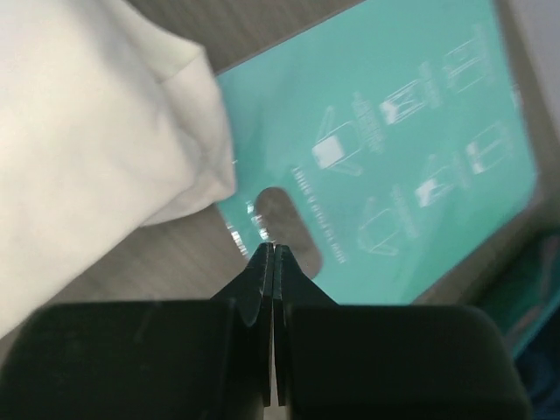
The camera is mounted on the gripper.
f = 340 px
After going 4 cm forward, am I still short of the white cloth near (x=115, y=142)?
[A] No [B] Yes
Answer: B
Is the tool tip left of the white cloth near (x=115, y=142)?
[A] No [B] Yes
Answer: A
